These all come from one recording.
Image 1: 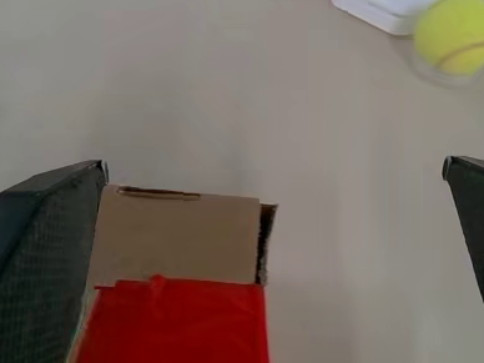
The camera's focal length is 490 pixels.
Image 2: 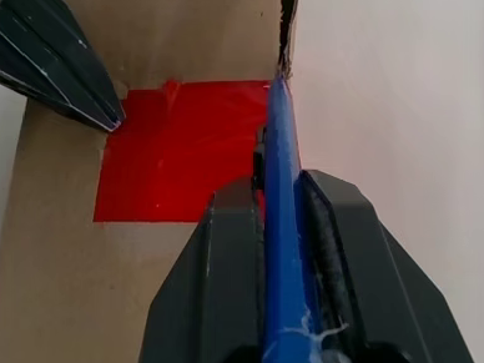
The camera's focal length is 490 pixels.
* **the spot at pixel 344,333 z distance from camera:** 62 millimetres.
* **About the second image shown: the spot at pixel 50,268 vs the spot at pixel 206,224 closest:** The spot at pixel 206,224.
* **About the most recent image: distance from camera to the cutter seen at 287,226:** 75 millimetres.
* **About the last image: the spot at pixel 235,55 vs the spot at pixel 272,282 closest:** The spot at pixel 272,282.
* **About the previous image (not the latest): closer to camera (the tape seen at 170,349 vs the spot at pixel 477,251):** The spot at pixel 477,251.
